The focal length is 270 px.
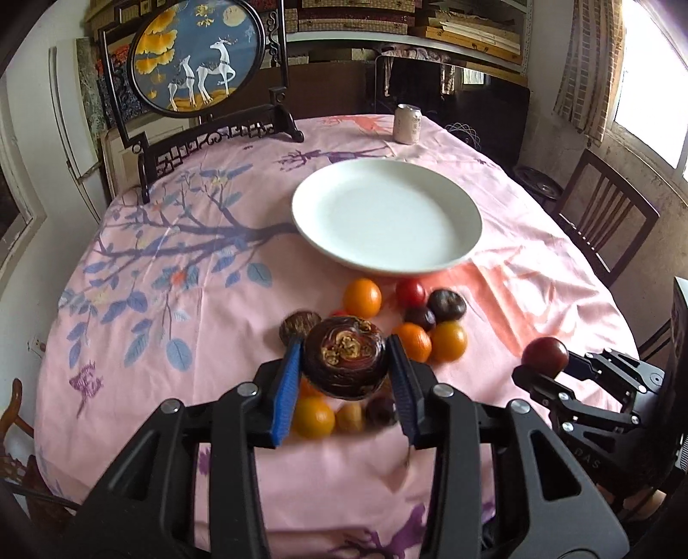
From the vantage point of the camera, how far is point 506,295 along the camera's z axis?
0.892 ft

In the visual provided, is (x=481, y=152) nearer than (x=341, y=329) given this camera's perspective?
No

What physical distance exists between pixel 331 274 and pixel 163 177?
1.583 ft

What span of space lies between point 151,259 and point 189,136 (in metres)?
0.318

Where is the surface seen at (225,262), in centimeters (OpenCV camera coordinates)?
(-14.6, -1.3, 30.3)

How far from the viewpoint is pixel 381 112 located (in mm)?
1125

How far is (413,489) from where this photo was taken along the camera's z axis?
14.4 cm

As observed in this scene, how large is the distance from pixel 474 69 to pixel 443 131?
869 mm

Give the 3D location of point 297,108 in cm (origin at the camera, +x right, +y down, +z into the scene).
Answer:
(-22.1, -78.3, 107.1)

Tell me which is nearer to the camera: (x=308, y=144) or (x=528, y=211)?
(x=528, y=211)

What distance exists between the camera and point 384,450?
0.171 meters

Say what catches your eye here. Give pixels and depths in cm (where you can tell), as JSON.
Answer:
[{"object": "dark brown water chestnut", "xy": [344, 362]}, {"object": "plum", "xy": [545, 353], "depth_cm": 14.1}]

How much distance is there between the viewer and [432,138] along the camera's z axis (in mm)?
587

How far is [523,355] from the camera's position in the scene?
157 mm

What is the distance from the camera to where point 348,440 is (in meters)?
0.177

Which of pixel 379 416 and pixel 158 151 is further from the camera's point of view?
pixel 158 151

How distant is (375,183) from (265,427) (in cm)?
39.9

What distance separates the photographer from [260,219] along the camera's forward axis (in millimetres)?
354
